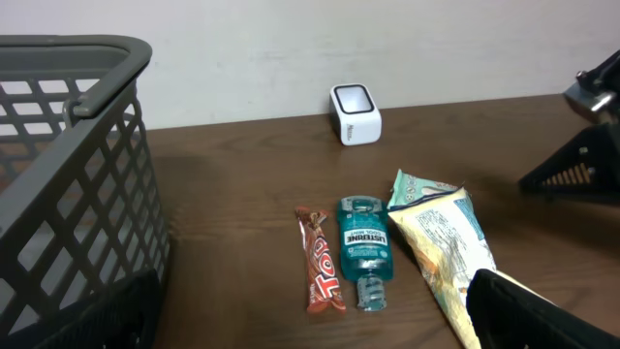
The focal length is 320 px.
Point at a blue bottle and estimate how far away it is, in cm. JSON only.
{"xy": [366, 263], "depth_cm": 39.5}
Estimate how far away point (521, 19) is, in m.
0.72
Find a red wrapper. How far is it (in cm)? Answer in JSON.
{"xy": [324, 285], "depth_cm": 37.8}
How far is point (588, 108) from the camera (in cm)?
29.3
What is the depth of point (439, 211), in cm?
41.3
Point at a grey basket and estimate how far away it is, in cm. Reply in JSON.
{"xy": [84, 233], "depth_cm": 21.8}
